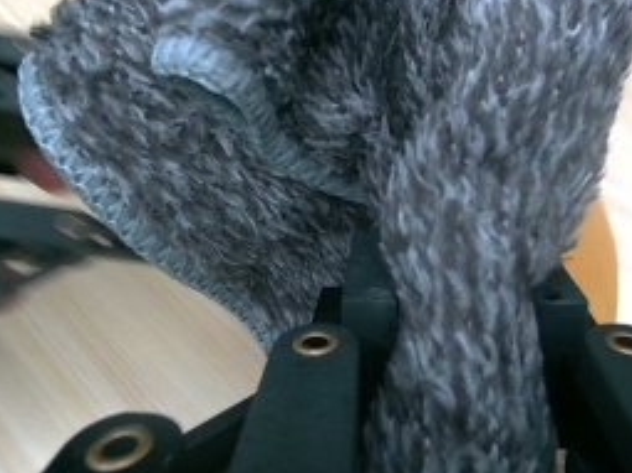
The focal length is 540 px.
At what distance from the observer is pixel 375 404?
0.07 metres

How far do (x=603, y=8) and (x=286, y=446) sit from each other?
0.235 feet

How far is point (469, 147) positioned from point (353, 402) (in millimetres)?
38

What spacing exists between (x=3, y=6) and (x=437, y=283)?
1.174ft

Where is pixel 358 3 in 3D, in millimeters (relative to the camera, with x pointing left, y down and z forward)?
(-7, -40, 92)

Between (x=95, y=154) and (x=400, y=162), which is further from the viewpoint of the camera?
(x=95, y=154)

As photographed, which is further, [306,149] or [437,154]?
[306,149]

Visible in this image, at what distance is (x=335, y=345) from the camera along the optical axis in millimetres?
72

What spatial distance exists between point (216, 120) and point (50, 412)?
0.609 ft

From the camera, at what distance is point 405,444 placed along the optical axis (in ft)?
0.23

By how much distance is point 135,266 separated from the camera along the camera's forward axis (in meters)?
0.26

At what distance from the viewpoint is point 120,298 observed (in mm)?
251

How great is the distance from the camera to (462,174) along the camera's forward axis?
7.4cm

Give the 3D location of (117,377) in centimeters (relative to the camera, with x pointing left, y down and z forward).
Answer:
(8.0, 5.8, 23.7)

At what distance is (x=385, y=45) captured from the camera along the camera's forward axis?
0.09 meters

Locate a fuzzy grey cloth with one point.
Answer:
(368, 112)

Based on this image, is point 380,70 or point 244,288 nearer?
point 380,70

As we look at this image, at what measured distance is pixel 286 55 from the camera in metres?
0.09
